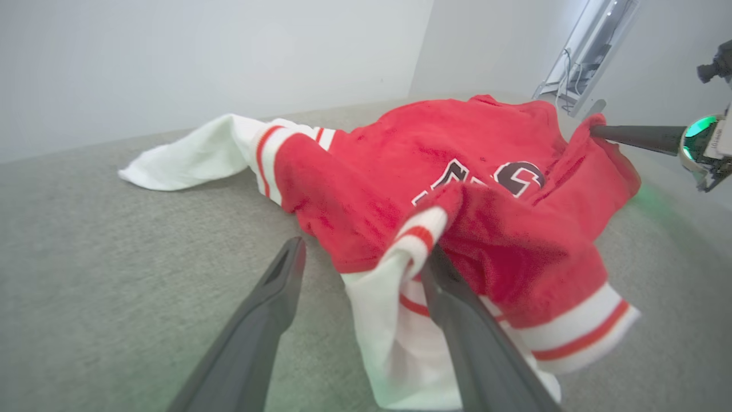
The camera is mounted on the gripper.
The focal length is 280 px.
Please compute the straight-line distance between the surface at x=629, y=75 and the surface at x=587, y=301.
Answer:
1296 millimeters or so.
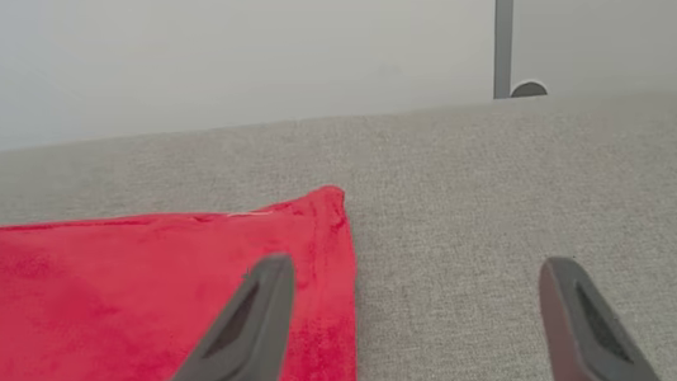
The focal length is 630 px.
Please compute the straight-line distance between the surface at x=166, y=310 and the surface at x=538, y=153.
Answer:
224 millimeters or so.
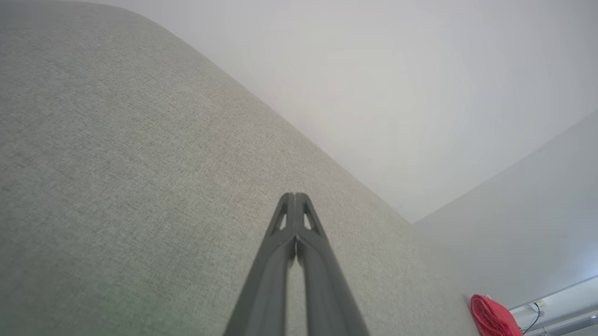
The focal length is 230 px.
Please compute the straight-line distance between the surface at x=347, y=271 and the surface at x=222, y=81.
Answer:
350 millimeters or so.
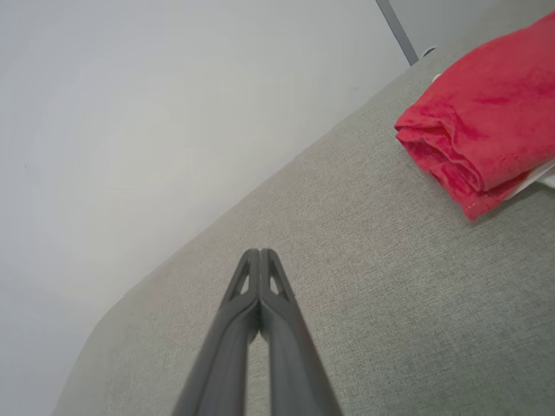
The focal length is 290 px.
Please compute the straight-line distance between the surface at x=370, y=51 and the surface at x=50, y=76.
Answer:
596 millimeters or so.
